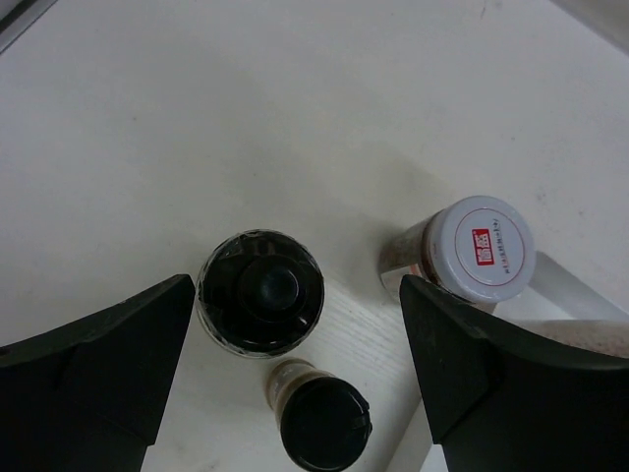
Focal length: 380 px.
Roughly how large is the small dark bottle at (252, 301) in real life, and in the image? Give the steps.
True size ≈ 5.6 cm
Opposite edges: (215, 339), (305, 249)
Size in the image = √((305 - 215)² + (339 - 249)²) = 127 px
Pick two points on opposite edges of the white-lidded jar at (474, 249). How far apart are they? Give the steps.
True size ≈ 10.7 cm
Opposite edges: (382, 249), (534, 249)
Size in the image = 534 - 382 = 152 px
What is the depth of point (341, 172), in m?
0.310
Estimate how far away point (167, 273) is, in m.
0.268
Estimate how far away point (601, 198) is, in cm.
35.7
